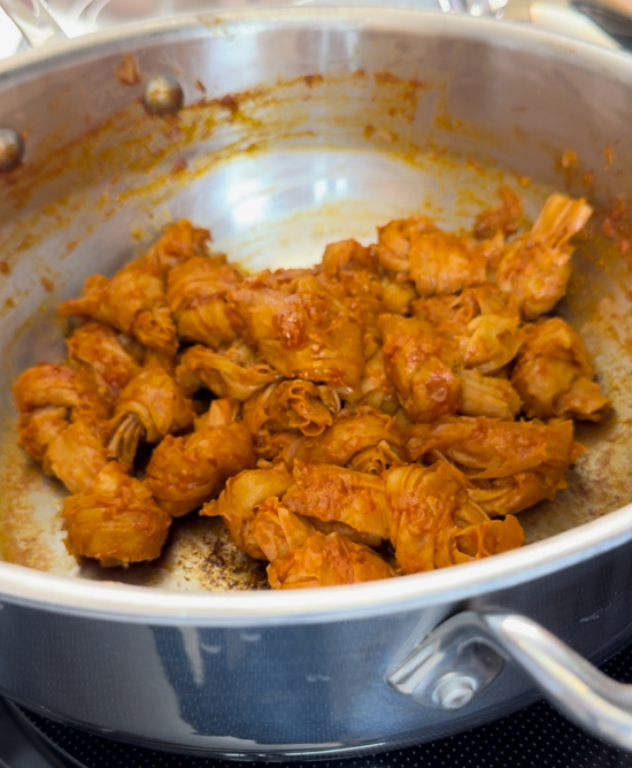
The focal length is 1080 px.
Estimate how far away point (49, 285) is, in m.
0.49
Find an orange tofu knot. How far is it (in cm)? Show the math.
Pixel: (501, 459)
Endpoints: (407, 443), (565, 468)
Span in pixels = √((565 − 407)² + (468 − 443)²) = 160 px
Physical span ≈ 6.0 cm
Distance from the camera = focal length × physical span ÷ span in pixels = 1080 × 6.0 ÷ 160 = 40.5 cm
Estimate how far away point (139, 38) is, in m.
0.48
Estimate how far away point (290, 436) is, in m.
0.43
